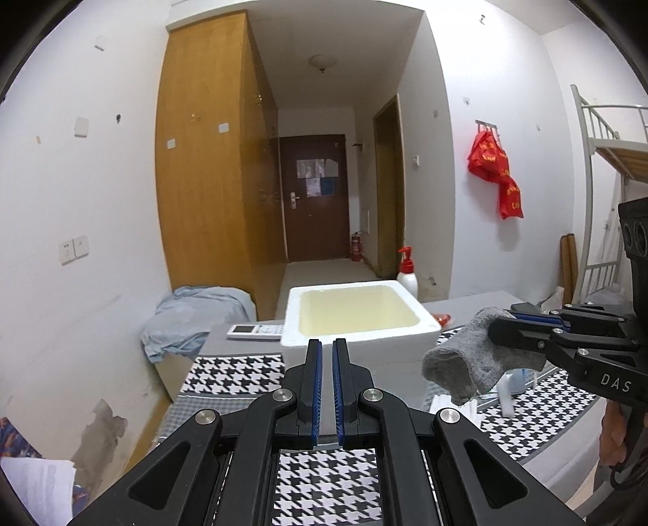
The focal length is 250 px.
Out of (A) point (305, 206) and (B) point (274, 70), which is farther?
(A) point (305, 206)

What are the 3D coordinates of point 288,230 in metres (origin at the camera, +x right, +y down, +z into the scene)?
(-0.594, -0.812, 3.905)

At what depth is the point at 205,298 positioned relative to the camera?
1.359 meters

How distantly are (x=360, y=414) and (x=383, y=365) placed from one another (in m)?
0.200

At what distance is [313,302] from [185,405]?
29.5 cm

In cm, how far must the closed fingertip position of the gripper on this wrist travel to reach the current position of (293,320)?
17.4

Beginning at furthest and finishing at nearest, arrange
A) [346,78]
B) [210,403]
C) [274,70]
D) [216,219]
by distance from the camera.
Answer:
1. [346,78]
2. [274,70]
3. [216,219]
4. [210,403]

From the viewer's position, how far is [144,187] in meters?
1.094

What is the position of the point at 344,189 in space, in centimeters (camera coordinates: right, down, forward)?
(29.7, -146.9, 376.8)

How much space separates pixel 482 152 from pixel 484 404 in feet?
4.807

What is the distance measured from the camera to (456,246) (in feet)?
4.666

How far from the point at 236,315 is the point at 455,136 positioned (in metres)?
1.681

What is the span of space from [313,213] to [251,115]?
7.996 ft

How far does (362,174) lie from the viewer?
339.0 cm

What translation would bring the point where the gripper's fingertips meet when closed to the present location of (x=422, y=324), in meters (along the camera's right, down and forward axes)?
(0.112, 0.015, 0.140)

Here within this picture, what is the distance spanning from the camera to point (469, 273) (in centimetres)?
149.0

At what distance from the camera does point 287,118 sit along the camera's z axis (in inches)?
130.27

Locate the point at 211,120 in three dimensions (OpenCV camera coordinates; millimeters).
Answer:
(-682, -958, 1142)

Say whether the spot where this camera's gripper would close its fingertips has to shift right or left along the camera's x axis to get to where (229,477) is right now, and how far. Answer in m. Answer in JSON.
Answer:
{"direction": "left", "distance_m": 0.024}

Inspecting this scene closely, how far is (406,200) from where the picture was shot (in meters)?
2.081

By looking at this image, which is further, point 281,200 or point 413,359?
point 281,200

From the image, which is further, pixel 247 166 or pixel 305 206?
pixel 305 206

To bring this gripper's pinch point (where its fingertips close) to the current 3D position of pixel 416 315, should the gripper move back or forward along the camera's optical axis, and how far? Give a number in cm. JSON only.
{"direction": "forward", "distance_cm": 16.2}

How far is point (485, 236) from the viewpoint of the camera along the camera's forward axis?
1.413 metres

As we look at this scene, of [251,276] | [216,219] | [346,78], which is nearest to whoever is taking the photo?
[216,219]

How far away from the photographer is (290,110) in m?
3.269

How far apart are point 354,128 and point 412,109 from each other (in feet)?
7.043
